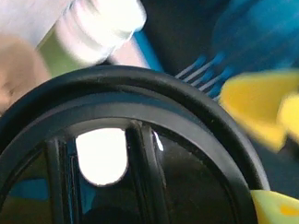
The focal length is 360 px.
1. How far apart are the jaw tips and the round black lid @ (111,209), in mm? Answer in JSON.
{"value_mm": 6}
